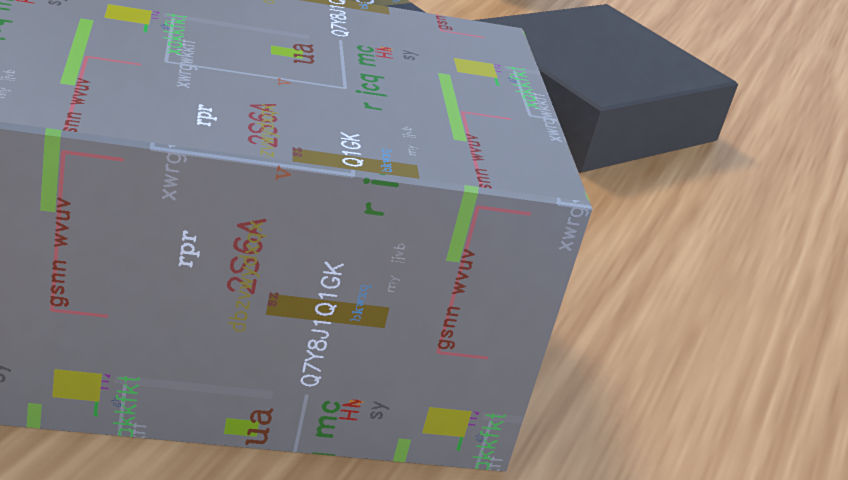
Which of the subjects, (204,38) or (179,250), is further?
(204,38)

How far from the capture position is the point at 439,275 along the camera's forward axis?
0.225 metres

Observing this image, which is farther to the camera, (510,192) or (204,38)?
(204,38)

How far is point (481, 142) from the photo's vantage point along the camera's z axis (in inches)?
9.07

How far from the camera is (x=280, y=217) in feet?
0.705

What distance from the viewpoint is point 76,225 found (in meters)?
0.212

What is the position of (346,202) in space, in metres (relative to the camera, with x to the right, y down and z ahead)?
(-0.013, -0.006, 0.215)

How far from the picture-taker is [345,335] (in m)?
0.230

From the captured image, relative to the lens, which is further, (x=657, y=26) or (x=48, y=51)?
(x=657, y=26)

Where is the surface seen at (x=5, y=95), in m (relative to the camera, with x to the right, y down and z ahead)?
(-0.068, -0.023, 0.209)

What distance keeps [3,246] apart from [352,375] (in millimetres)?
65

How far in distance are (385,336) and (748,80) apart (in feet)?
0.867

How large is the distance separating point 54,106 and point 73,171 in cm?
1.2

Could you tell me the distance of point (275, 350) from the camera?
9.06 inches

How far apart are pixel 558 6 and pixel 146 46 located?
0.874 feet

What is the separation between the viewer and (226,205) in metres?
0.213

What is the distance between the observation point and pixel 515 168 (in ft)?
0.737
